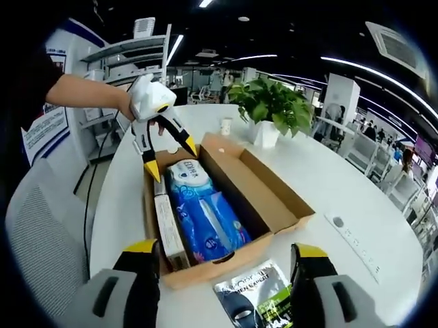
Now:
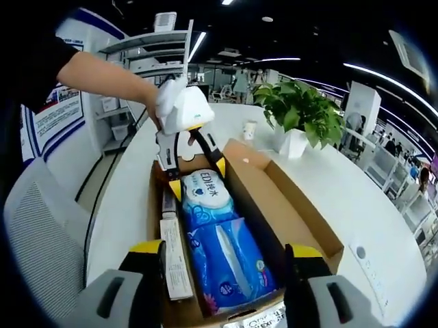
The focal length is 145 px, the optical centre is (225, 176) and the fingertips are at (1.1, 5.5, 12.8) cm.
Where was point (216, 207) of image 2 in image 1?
[198, 185]
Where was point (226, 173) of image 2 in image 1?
[200, 154]
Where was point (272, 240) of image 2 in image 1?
[249, 209]
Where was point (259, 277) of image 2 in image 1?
[237, 234]
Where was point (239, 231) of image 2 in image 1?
[218, 202]
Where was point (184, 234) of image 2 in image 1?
[174, 209]
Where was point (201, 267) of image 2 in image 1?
[189, 232]
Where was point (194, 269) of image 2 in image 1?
[184, 235]
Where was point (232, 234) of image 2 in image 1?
[212, 204]
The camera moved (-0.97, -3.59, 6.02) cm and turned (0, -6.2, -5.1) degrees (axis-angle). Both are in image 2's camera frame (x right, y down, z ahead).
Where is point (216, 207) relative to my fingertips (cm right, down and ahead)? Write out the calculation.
Match in image 1: (198, 185)
Lens distortion: small
Corrected for the turn = (198, 185) rotated by (0, 6.2, 5.1) degrees = (213, 183)
Disparity in y = 183 − 207 = -24 px
Pixels from centre = 183 − 176 = 7 px
Depth = (focal length × move down − pixels from centre × move ahead) ÷ disparity = (145 × (-3.59) − 7 × 6.02) ÷ (-24) = (-520.55 − 42.14) ÷ (-24) = -562.69 ÷ (-24) = 23.4 cm
Right of the camera = (x − centre x) × depth ÷ focal length = (216 − 225) × 23.4 ÷ 145 = -1.5 cm
Down from the camera = (y − centre y) × depth ÷ focal length = (207 − 176) × 23.4 ÷ 145 = 5.0 cm
From the fingertips = (right, down, depth) − fingertips = (-1.5, 5.0, 23.4) − (1.1, 5.5, 12.8) = (-2.6, -0.5, 10.6) cm
If I closed now, would that point be between the fingertips? no
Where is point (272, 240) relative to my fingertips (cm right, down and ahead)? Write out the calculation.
Match in image 1: (249, 209)
Lens distortion: too large to triangulate
Depth by eye ≈ 16.8 cm
Right of the camera ≈ 6.2 cm
Down from the camera ≈ 8.2 cm
From the fingertips = (right, down, depth) − fingertips = (6.2, 8.2, 16.8) − (1.1, 5.5, 12.8) = (5.1, 2.7, 4.0) cm
If I closed now, would that point be between the fingertips? no
